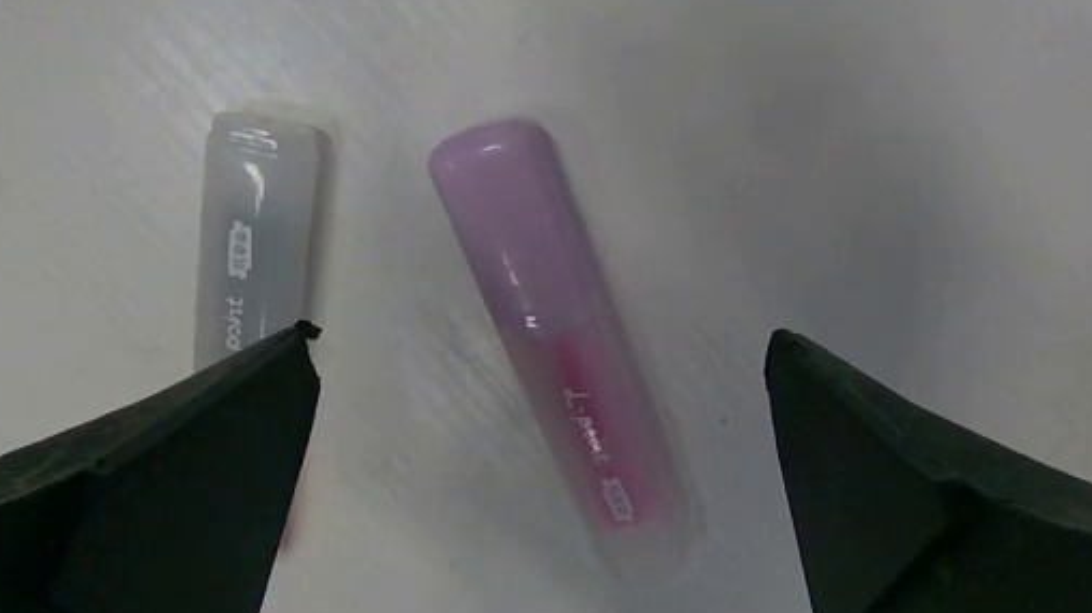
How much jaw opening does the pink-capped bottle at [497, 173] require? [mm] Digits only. 27
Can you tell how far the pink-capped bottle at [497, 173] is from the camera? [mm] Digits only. 170
